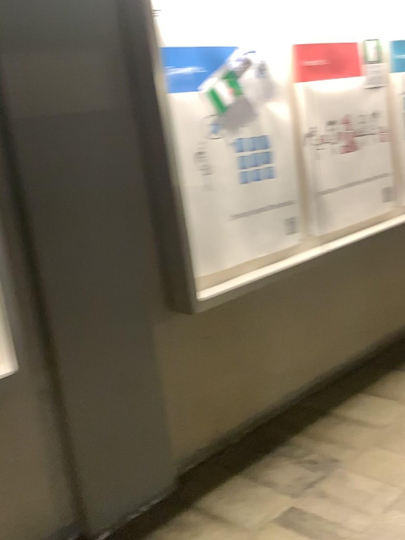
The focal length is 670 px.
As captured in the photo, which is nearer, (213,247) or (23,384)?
(23,384)

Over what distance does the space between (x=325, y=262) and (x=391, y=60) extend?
1.22 metres

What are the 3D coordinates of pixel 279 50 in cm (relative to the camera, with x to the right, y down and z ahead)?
(37, -105, 315)

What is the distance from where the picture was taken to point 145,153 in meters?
2.62

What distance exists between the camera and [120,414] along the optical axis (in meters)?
2.68

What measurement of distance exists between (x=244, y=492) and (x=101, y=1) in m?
2.00

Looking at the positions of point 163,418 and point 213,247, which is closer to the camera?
point 163,418

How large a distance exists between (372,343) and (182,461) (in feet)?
4.85

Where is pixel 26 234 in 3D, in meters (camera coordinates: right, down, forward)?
(-0.61, -0.12, 2.34)

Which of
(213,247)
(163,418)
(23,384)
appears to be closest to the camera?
(23,384)

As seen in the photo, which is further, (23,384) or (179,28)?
(179,28)

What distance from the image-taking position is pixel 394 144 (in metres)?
3.82

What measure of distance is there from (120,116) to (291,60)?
1.10m

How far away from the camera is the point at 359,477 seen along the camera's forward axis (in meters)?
2.74

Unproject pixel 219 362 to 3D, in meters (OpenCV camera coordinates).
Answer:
(0.08, 0.43, 3.10)

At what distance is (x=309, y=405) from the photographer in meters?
3.42

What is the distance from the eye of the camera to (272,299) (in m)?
3.30

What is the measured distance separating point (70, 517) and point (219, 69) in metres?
1.87

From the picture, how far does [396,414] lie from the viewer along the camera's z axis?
320 cm

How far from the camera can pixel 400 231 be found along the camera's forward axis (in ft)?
12.9

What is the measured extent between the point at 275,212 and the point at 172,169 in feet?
2.56

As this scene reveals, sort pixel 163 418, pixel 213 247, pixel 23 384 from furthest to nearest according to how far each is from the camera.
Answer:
pixel 213 247 → pixel 163 418 → pixel 23 384

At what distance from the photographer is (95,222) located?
2510 mm
